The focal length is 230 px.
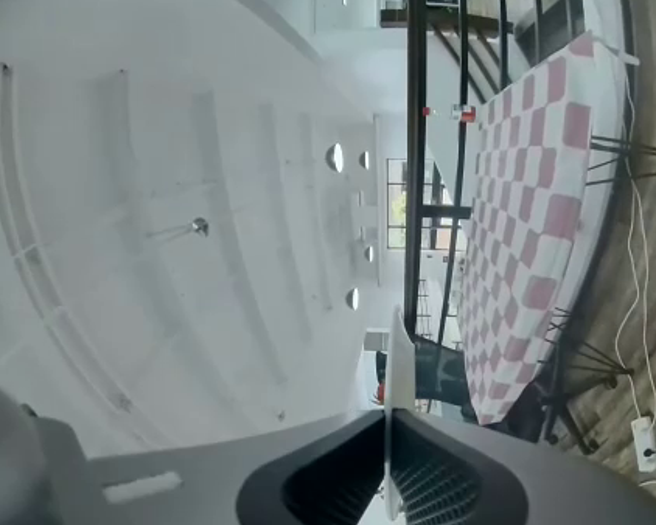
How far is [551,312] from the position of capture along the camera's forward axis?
0.41 m

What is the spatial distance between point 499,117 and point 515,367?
2.722 feet

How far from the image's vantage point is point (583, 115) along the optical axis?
0.838 feet

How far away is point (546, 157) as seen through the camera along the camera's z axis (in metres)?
0.36

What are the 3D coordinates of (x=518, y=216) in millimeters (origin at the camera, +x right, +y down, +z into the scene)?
(498, -145, 503)

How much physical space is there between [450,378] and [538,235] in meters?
1.16

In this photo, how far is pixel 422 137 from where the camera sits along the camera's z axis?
39.65 inches

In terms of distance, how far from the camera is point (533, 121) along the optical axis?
40.4 cm

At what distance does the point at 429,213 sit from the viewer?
3.717ft

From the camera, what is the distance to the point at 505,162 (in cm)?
58.2

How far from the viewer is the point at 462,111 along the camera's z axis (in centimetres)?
78.7

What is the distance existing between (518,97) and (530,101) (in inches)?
3.46

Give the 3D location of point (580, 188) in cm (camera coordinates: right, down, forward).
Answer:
(48.7, -17.9, 30.1)

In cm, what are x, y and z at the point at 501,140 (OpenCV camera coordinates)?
(53.5, -43.2, 61.1)

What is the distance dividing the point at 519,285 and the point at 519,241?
11.9cm

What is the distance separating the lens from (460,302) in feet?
3.59
